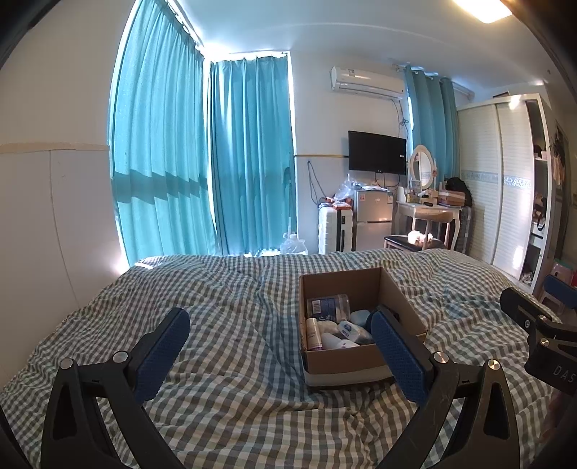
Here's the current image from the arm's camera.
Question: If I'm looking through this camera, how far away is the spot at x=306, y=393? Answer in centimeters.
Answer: The camera sees the spot at x=306, y=393 at a depth of 30.5 cm.

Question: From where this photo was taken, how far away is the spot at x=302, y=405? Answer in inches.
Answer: The spot at x=302, y=405 lies at roughly 9.7 in from the camera.

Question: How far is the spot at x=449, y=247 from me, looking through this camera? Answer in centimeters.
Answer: Relative to the camera, the spot at x=449, y=247 sits at a depth of 209.4 cm.

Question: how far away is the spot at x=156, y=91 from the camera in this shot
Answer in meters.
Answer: The z-distance from the camera to the spot at x=156, y=91 is 0.997 m.

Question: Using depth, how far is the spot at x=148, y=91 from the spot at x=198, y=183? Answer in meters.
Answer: The Euclidean distance from the spot at x=148, y=91 to the spot at x=198, y=183 measures 1.014 m.

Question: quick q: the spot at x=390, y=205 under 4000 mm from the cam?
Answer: yes

